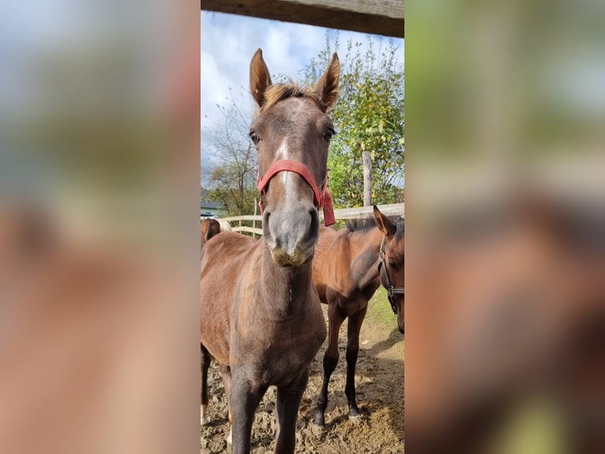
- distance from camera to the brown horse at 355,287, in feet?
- Approximately 7.9ft
